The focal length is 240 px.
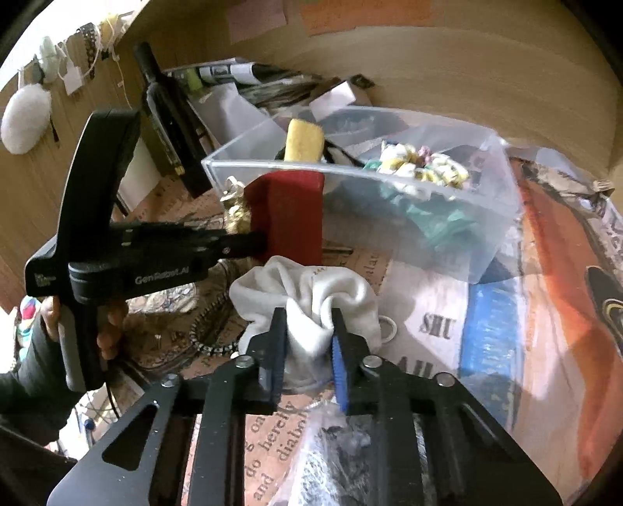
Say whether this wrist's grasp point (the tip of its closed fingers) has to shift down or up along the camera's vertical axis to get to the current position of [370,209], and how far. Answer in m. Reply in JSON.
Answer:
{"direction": "up", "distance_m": 0.066}

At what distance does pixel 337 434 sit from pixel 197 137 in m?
0.354

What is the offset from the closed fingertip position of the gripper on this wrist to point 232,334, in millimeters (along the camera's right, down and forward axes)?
(-50, 15, 20)

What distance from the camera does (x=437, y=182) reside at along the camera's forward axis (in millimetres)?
137

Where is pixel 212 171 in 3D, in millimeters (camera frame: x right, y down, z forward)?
(-83, -76, 191)

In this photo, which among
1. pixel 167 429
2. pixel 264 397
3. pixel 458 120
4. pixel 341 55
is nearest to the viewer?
pixel 167 429

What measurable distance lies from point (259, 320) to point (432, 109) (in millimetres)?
339

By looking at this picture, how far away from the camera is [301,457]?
0.083 m

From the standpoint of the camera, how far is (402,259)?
0.157 metres

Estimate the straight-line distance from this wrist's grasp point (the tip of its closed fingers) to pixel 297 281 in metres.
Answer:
0.024

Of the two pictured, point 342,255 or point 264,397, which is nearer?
point 264,397

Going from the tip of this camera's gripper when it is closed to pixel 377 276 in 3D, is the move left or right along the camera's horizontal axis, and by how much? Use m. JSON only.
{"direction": "right", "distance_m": 0.047}

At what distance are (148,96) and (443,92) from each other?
1.306 ft

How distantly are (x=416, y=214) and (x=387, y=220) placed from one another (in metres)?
0.021

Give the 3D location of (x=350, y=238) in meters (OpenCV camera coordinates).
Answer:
(0.032, -0.014, 0.174)

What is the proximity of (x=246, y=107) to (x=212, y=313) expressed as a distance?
0.272 m

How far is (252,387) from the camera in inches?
2.71

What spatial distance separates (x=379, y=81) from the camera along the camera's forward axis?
0.867ft

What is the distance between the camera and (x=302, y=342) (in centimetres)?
10.0

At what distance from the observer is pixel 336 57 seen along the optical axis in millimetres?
263

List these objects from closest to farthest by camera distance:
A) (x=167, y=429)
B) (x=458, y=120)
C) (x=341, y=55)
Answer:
(x=167, y=429)
(x=458, y=120)
(x=341, y=55)

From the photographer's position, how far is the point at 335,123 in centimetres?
25.9

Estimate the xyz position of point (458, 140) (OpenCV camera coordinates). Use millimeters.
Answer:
(159, -123, 193)

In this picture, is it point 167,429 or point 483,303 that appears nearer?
point 167,429

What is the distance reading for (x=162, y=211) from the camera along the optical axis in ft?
1.053

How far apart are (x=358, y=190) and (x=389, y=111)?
145mm

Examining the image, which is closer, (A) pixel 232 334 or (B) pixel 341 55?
(A) pixel 232 334
